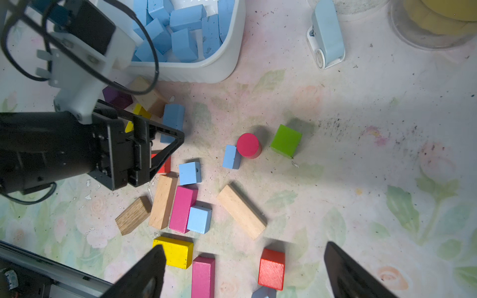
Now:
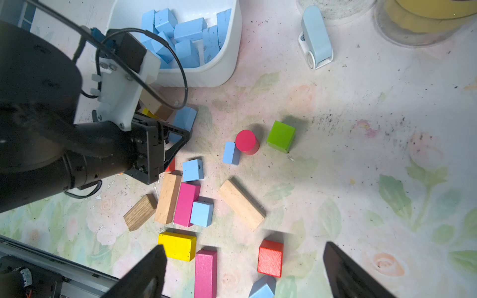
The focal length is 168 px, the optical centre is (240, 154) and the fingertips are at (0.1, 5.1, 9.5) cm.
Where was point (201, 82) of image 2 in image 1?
[200, 77]
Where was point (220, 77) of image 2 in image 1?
[221, 73]
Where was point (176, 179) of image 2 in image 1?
[171, 182]
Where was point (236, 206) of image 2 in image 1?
[235, 213]
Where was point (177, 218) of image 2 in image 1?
[173, 223]
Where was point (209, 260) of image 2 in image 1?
[206, 269]
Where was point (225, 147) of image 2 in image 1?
[225, 150]
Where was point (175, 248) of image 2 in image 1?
[171, 254]
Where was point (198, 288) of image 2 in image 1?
[195, 296]
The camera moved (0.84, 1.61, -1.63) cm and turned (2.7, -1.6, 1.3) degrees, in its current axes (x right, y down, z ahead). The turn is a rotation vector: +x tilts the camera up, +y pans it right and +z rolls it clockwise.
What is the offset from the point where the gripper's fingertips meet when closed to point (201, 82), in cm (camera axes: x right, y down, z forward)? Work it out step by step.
Same point in image 1: (200, 77)
Lens distortion: small
Corrected for the turn = (200, 77) rotated by (-2.7, 1.6, -1.3) degrees = (204, 88)
Parallax in y = 88 − 82 = 6 px, too small to triangulate
Depth by eye ≈ 26.7 cm
Right of the camera ≈ -6.2 cm
Down from the camera ≈ -10.7 cm
From the fingertips = (right, down, depth) − fingertips = (-6.2, -10.7, 26.7) − (0.1, 5.1, 9.5) = (-6.3, -15.8, 17.2) cm
Between the fingers? no
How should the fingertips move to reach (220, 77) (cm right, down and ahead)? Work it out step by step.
Same point in image 1: (221, 73)
Lens distortion: small
Corrected for the turn = (221, 73) rotated by (-2.7, 1.6, -1.3) degrees = (224, 83)
Parallax in y = 83 − 77 = 6 px, too small to triangulate
Depth by eye ≈ 26.7 cm
Right of the camera ≈ -3.2 cm
Down from the camera ≈ -11.4 cm
From the fingertips = (right, down, depth) − fingertips = (-3.2, -11.4, 26.7) − (0.1, 5.1, 9.5) = (-3.3, -16.5, 17.2) cm
Between the fingers? no
